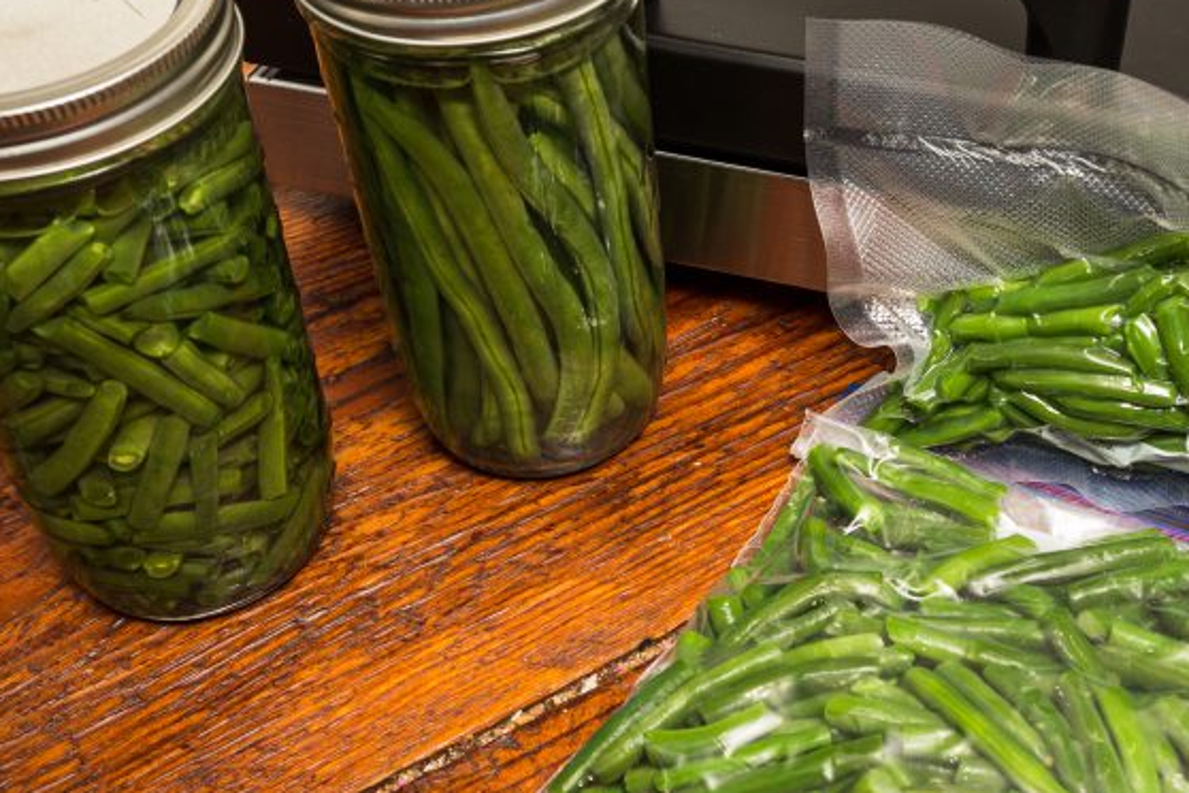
the canning jar of green beans at column 88, row 237 depth	51.1 cm
depth at pixel column 437, row 301	58.8 cm
sensor-to-metal canning lid at column 18, row 45 distance	50.7 cm
pixel column 405, row 15 z-depth	52.4 cm
the metal canning lid at column 18, row 45 to the canning jar of green beans at column 88, row 237 dist	4.2 cm
Euclidean pixel column 241, row 499–the green bean at column 128, row 369	5.5 cm
the green bean at column 128, row 369 depth	53.2 cm
